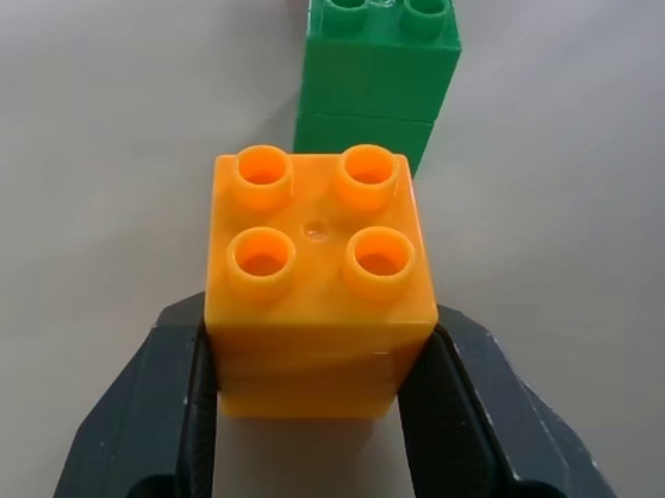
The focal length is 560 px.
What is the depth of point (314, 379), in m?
0.090
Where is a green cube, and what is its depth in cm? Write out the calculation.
Pixel: (378, 53)
Edge pixels: (308, 28), (460, 40)
Size in the image = √((460 - 308)² + (40 - 28)²) = 152 px
True size ≈ 3.1 cm
Distance = focal length × true size / size in the image = 560 × 3.1 / 152 = 11.4 cm
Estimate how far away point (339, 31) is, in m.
0.111
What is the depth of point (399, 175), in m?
0.088
